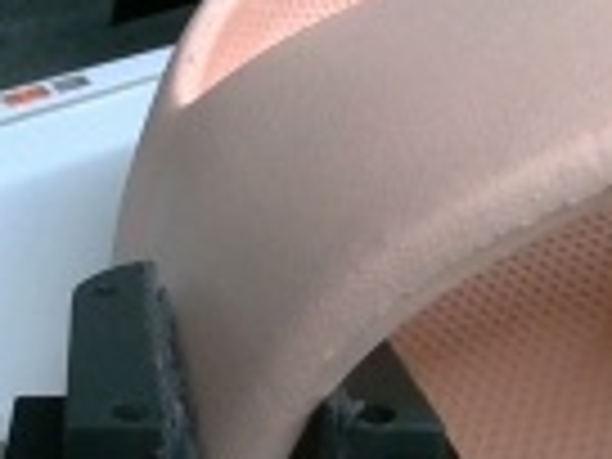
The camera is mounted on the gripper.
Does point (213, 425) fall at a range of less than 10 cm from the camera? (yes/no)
Yes.
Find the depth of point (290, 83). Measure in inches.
Approx. 4.0 in.
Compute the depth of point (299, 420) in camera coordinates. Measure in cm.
Approx. 8.0 cm.
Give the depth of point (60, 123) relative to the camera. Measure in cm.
Approx. 22.2 cm.
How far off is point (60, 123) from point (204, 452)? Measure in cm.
Approx. 15.3 cm.
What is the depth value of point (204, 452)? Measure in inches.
Approx. 3.3 in.
